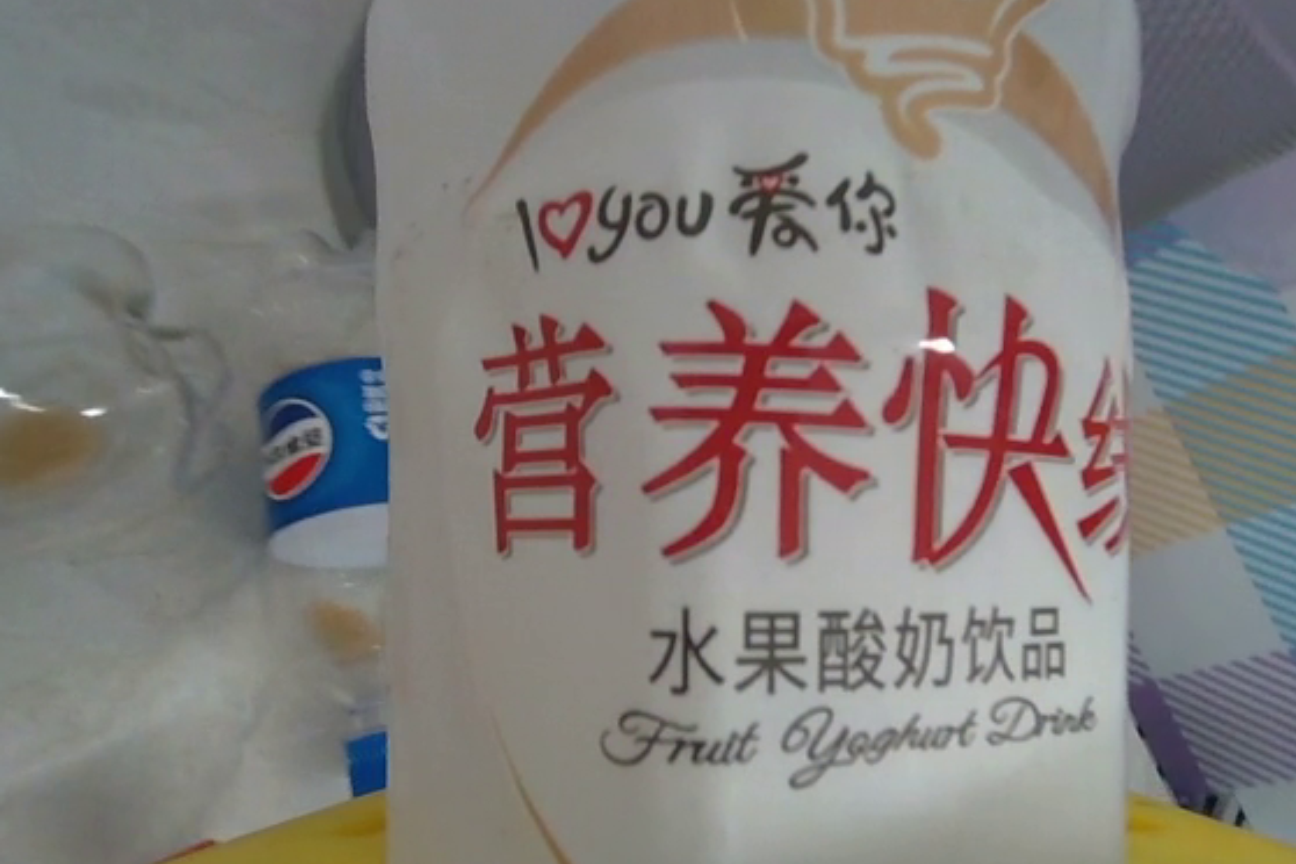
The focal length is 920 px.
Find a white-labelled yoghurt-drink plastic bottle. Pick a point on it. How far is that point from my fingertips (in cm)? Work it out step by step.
Where the fingertips would meet: at (737, 828), depth ≈ 9.3 cm
White-labelled yoghurt-drink plastic bottle: at (756, 300), depth ≈ 5.0 cm
Forward = object depth - fingertip depth = 5.0 - 9.3 = -4.3 cm
Right of the fingertips ≈ 0.1 cm
Down from the fingertips ≈ -4.5 cm
Straight-line distance = √(forward² + right² + down²) = √((-4.3)² + 0.1² + (-4.5)²) = 6.2 cm
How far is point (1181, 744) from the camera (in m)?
0.636
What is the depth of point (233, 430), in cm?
26.7
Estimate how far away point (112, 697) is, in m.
0.224
